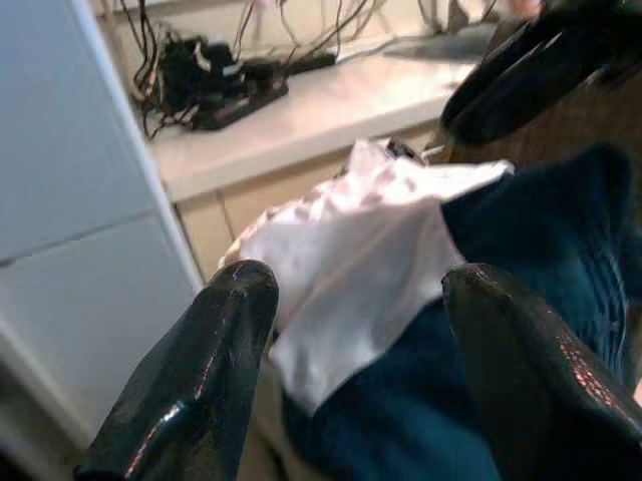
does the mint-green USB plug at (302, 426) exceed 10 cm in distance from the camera not in view
Work out how far the spot at (537, 393) is from the camera's viewpoint. In centimetres, please. Round it. Digits only. 6
